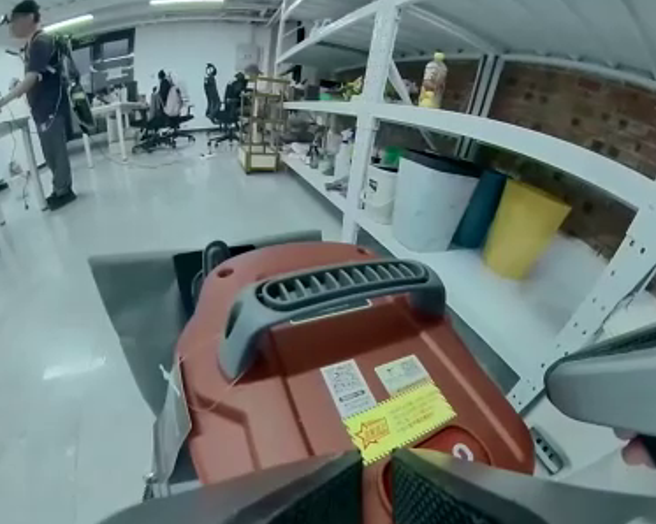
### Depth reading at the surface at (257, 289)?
Close to 5.0 in.

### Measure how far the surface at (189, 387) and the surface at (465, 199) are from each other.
Best guess: 32.7 in.

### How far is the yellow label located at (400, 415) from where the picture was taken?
About 4.4 in.

